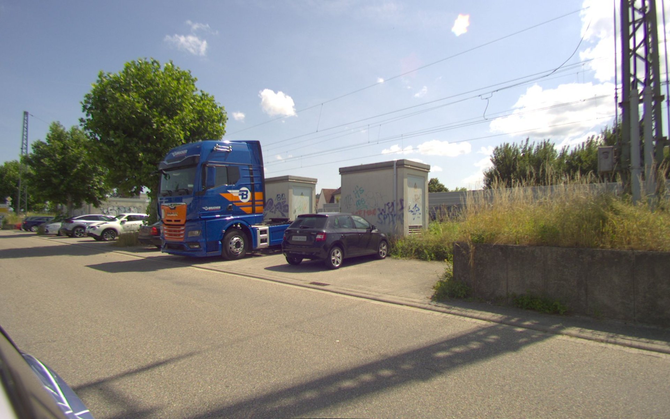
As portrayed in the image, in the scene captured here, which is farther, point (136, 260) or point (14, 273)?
point (136, 260)

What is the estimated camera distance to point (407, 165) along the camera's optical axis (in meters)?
12.3

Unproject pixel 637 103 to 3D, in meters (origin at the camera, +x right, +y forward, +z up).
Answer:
(5.42, 6.14, 1.80)

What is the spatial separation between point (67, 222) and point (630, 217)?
92.2 ft

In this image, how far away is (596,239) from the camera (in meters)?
4.75

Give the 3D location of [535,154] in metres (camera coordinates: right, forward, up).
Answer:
(16.10, 27.23, 4.09)

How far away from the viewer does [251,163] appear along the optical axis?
11.7 metres

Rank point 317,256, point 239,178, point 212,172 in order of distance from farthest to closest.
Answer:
point 239,178 > point 212,172 > point 317,256

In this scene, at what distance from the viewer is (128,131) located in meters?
15.5

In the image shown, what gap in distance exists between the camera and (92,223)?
1984 centimetres

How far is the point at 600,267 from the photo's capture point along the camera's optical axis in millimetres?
4600

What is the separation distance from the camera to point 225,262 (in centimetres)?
1075

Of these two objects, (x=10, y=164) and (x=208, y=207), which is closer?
(x=208, y=207)

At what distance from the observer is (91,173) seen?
92.4 ft

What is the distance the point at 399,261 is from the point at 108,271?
26.2 feet

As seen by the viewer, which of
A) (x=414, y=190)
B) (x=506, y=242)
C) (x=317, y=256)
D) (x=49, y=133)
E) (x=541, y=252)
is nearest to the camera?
(x=541, y=252)

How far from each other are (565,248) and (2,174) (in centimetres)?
6559

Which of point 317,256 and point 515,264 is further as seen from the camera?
point 317,256

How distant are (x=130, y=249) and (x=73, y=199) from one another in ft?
62.5

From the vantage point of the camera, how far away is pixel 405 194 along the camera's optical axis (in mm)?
12248

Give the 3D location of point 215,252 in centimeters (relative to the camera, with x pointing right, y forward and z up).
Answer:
(-346, 1050, -131)

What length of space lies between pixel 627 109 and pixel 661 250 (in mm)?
3403

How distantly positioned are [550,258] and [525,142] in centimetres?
2890
